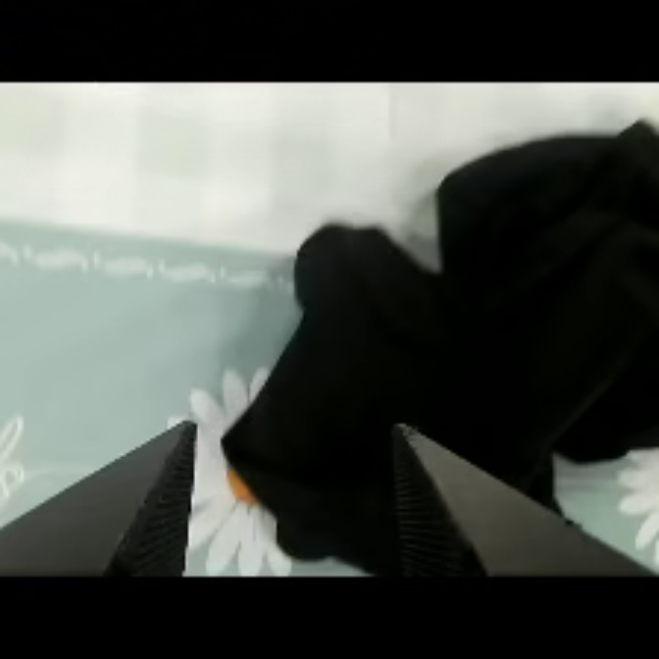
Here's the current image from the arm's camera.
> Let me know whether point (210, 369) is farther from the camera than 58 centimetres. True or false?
False.
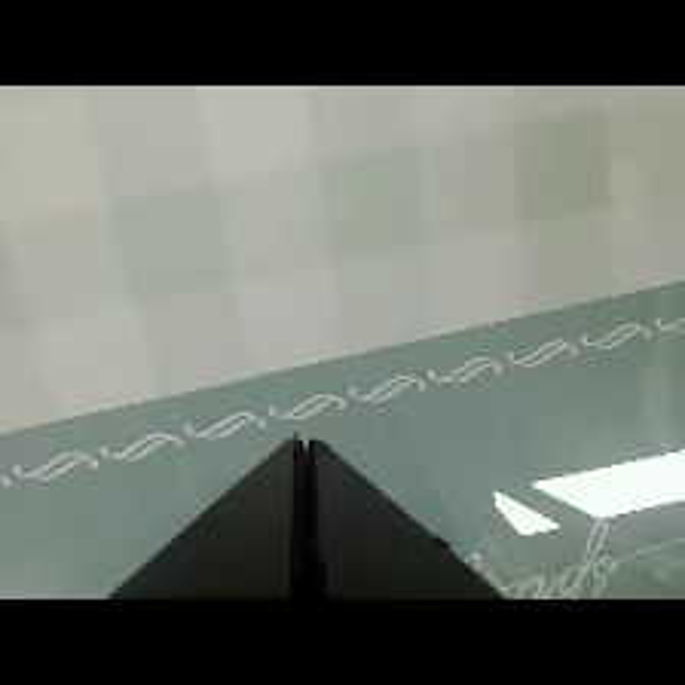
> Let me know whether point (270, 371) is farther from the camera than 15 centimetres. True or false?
True.
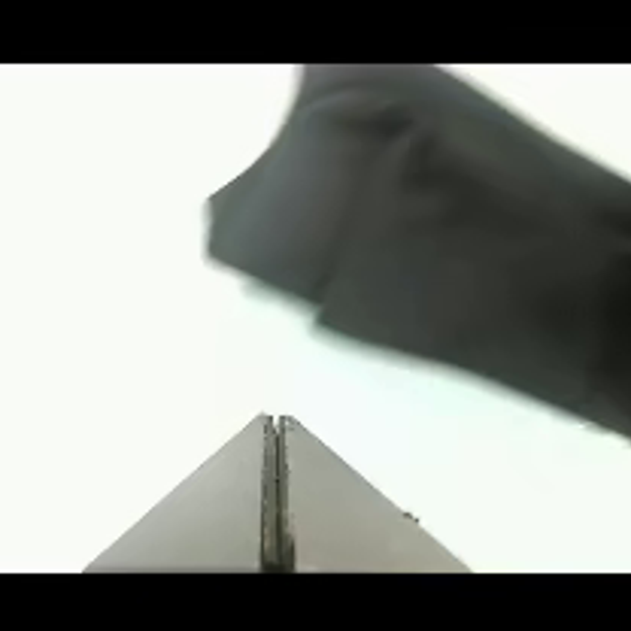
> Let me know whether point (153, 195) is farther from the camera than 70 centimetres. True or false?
False.
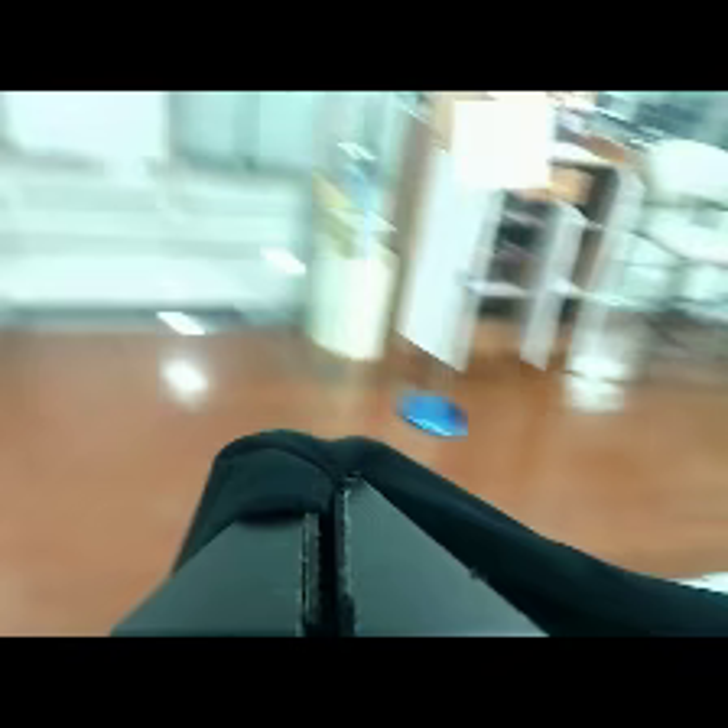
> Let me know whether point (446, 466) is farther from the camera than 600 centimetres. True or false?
False.
